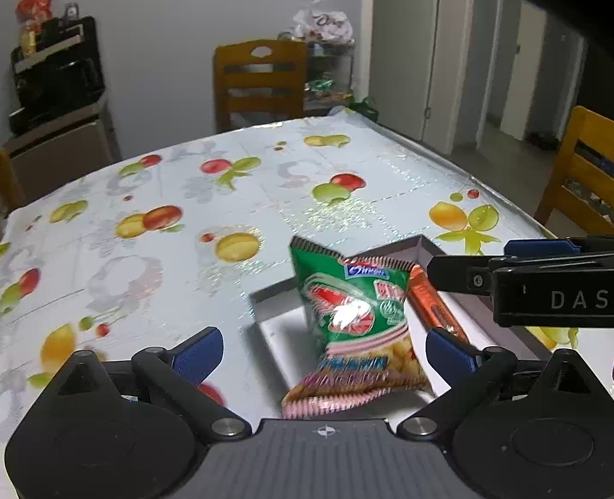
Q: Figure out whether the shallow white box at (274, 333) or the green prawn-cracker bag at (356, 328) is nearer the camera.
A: the green prawn-cracker bag
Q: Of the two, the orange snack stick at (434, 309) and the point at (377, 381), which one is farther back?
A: the orange snack stick at (434, 309)
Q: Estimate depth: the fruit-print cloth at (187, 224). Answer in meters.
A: 0.413m
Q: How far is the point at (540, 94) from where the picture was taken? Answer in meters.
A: 2.399m
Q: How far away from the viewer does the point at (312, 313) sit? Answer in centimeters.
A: 21.9cm
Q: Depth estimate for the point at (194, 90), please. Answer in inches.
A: 51.2in
